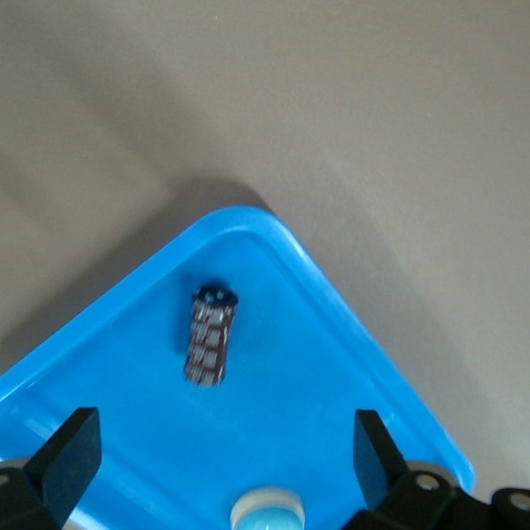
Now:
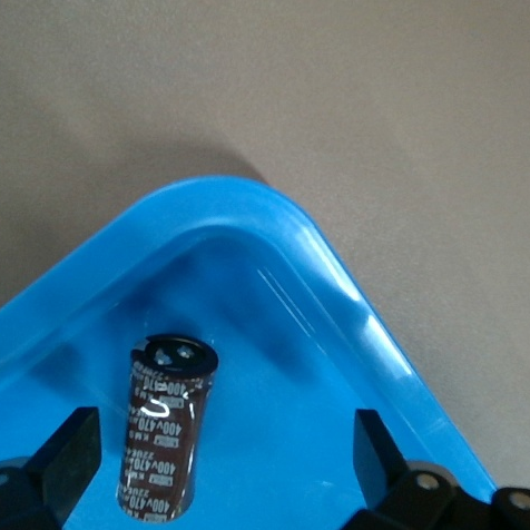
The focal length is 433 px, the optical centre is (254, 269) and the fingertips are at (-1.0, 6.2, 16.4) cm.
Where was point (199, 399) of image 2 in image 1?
[228, 321]
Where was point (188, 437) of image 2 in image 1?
[223, 340]
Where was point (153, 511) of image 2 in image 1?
[205, 379]
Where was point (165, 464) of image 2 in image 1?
[211, 354]
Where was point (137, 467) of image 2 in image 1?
[196, 355]
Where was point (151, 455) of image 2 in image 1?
[204, 349]
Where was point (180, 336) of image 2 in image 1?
[218, 285]
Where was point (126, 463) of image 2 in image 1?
[190, 354]
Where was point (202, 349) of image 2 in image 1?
[230, 293]
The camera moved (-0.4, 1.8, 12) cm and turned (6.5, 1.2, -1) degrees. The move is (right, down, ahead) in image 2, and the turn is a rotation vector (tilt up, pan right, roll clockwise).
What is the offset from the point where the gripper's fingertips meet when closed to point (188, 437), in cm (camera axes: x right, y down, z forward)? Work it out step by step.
In image 1: (223, 340)
Lens distortion: small
Without the rotation = (223, 340) rotated by (-6.5, -1.2, 1) degrees = (211, 391)
Disparity in y = 391 - 437 = -46 px
Pixels from centre = 391 - 269 = 122 px
Depth = (focal length * move down - pixels from centre * move ahead) / disparity = (433 * 1.8 - 122 * 12) / (-46) = (779.4 - 1464) / (-46) = -684.6 / (-46) = 14.9 cm
Right of the camera = (x - centre x) * depth / focal length = (188 - 254) * 14.9 / 433 = -2.3 cm
Down from the camera = (y - centre y) * depth / focal length = (437 - 269) * 14.9 / 433 = 5.8 cm
Offset = (right, down, depth) - fingertips = (-2.3, 5.8, 14.9) - (-1.0, 6.2, 16.4) = (-1.3, -0.4, -1.5) cm
If I closed now, would that point be between the fingertips? yes
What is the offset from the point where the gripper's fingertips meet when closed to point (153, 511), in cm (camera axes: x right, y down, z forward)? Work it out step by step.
In image 1: (205, 379)
Lens distortion: small
Without the rotation = (205, 379) rotated by (-6.5, -1.2, 1) degrees = (191, 432)
Disparity in y = 432 - 511 = -79 px
Pixels from centre = 432 - 269 = 163 px
Depth = (focal length * move down - pixels from centre * move ahead) / disparity = (433 * 1.8 - 163 * 12) / (-79) = (779.4 - 1956) / (-79) = -1176.6 / (-79) = 14.9 cm
Right of the camera = (x - centre x) * depth / focal length = (153 - 254) * 14.9 / 433 = -3.5 cm
Down from the camera = (y - centre y) * depth / focal length = (511 - 269) * 14.9 / 433 = 8.3 cm
Offset = (right, down, depth) - fingertips = (-3.5, 8.3, 14.9) - (-1.0, 6.2, 16.4) = (-2.5, 2.1, -1.5) cm
If I closed now, would that point be between the fingertips? no
